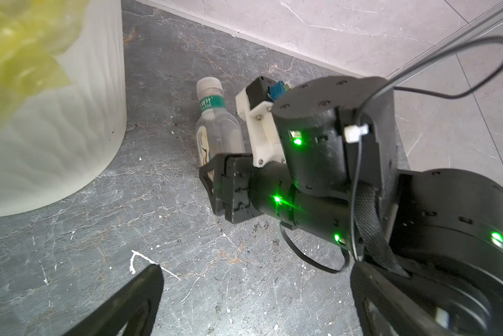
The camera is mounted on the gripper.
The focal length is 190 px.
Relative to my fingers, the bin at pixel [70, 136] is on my left.
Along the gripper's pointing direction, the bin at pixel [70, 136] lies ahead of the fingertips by 2.8 in.
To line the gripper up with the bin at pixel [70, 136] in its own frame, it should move 5.1 in left and 1.7 in up.
